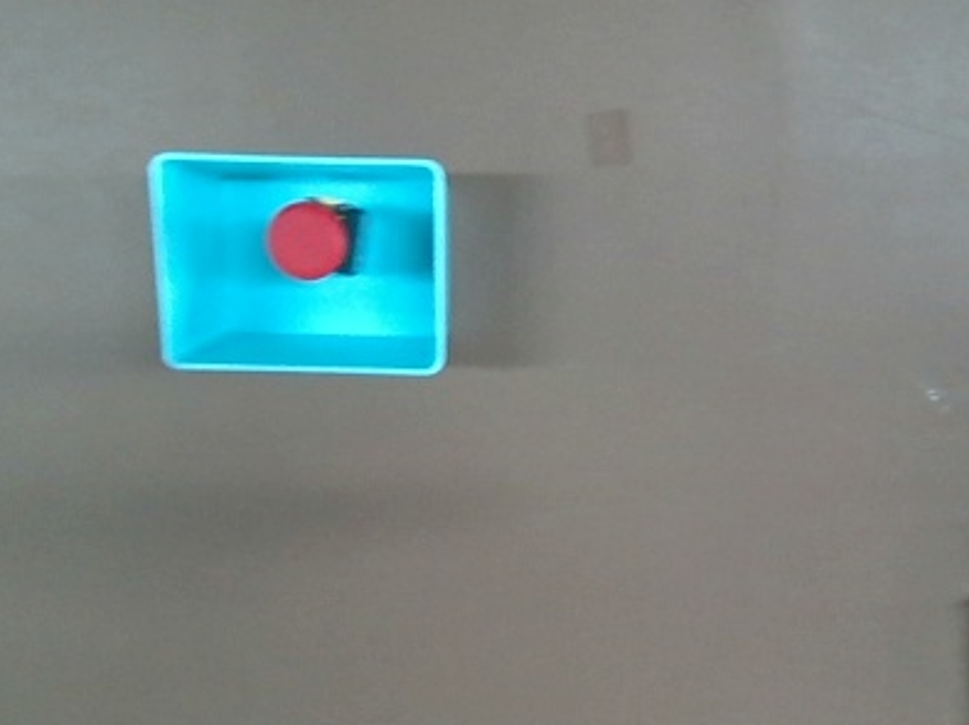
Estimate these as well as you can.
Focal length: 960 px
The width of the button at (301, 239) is 4.0 centimeters.
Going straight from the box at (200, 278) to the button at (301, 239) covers 8.7 centimeters.
